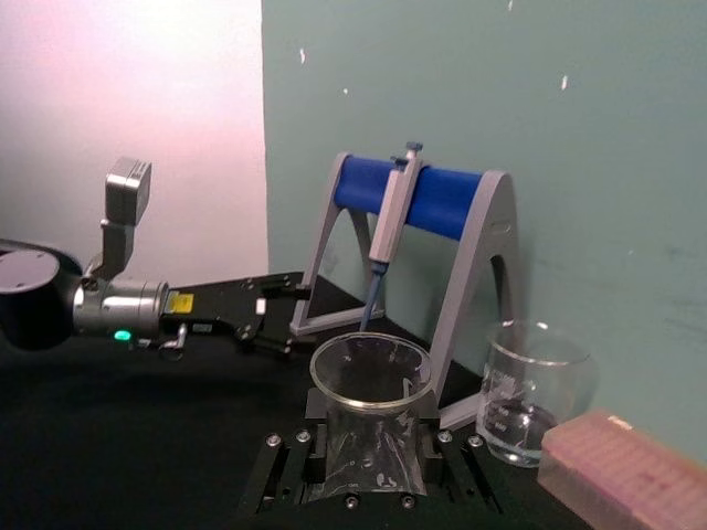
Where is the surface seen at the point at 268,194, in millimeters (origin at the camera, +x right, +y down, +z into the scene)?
(-215, -186, 1147)

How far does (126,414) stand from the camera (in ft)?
1.536

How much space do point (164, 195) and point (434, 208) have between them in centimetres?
79.2

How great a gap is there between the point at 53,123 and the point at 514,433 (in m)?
1.023

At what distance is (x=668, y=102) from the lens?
1.160 feet

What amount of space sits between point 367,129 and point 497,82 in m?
0.273

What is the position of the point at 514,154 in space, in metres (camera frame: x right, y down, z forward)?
(0.184, -0.126, 0.488)

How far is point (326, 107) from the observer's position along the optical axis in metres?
0.831

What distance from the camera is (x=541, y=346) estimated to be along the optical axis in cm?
44.6

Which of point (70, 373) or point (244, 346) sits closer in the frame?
point (244, 346)

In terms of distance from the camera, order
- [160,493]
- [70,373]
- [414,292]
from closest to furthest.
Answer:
1. [160,493]
2. [70,373]
3. [414,292]

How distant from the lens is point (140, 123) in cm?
97.0

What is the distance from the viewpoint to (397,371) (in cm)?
17.6

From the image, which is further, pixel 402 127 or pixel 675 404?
pixel 402 127

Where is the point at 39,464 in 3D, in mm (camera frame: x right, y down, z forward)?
(-286, 183, 395)

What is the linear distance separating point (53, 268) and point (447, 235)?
0.375 meters

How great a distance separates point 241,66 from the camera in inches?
40.62

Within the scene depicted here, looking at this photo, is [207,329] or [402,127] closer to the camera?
[207,329]

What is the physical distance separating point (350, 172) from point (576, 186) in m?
0.288

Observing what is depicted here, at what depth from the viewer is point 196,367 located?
0.566 meters

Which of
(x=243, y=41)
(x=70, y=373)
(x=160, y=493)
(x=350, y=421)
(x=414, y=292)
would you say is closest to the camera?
(x=350, y=421)

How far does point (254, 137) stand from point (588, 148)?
85.3cm

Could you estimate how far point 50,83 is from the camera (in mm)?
876
